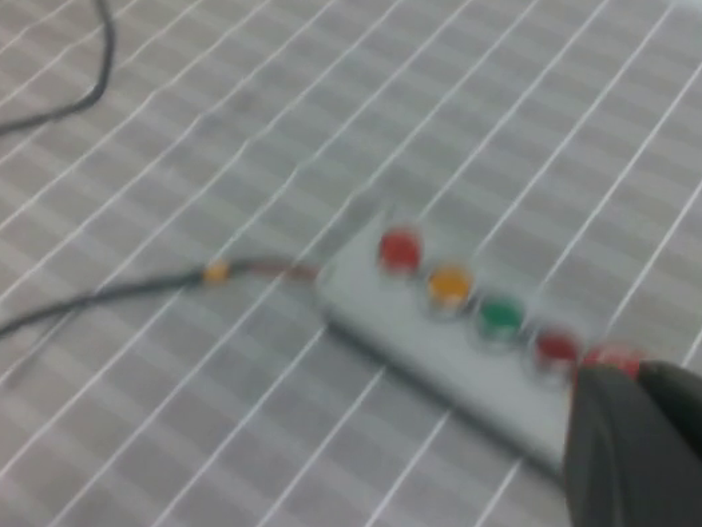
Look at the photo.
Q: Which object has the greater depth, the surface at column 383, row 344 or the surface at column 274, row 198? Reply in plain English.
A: The farther one is the surface at column 274, row 198.
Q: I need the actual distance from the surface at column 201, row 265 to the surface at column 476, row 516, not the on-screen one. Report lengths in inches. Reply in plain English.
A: 9.6 inches
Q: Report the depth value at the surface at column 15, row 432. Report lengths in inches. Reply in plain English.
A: I'd estimate 19.1 inches.
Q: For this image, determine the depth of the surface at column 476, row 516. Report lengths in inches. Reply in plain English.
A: It's about 17.7 inches away.
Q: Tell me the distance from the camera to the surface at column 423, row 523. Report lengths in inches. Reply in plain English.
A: I'd estimate 17.7 inches.
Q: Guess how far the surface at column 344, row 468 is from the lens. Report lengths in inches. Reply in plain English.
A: Looks like 18.4 inches.
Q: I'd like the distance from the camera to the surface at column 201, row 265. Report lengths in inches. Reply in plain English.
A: Approximately 21.7 inches.
